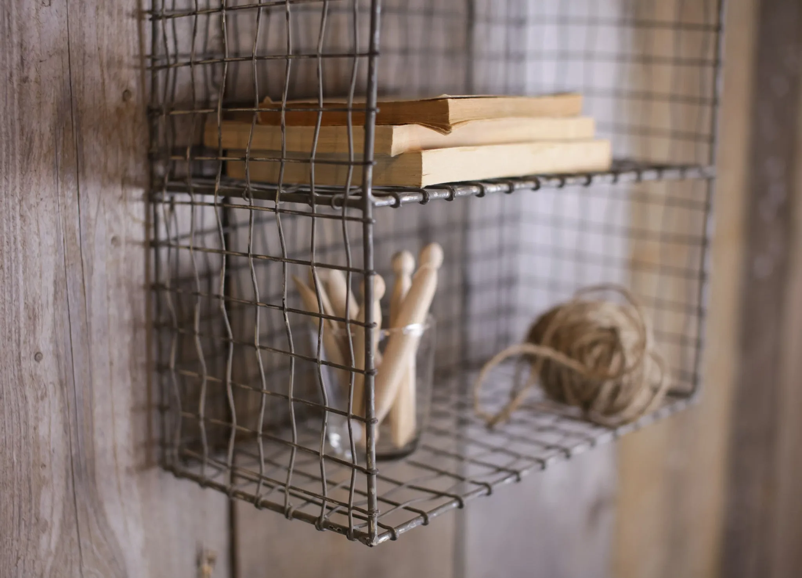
Between the jute twine and the spot at pixel (x=17, y=348), the nearer to the camera turns out to be the spot at pixel (x=17, y=348).
Straight-line distance, the jute twine seen at (x=589, y=360) to the glass tumbler seen at (x=401, y=403): 5.5 in.
Comparing the spot at pixel (x=435, y=226) with the glass tumbler, the nearer to the camera is the glass tumbler.
The range from the camera to the stack of old book is 24.8 in.
The camera is separated from the spot at pixel (x=172, y=307) by 27.4 in.
The camera is separated from the spot at pixel (x=590, y=45) by 38.0 in.
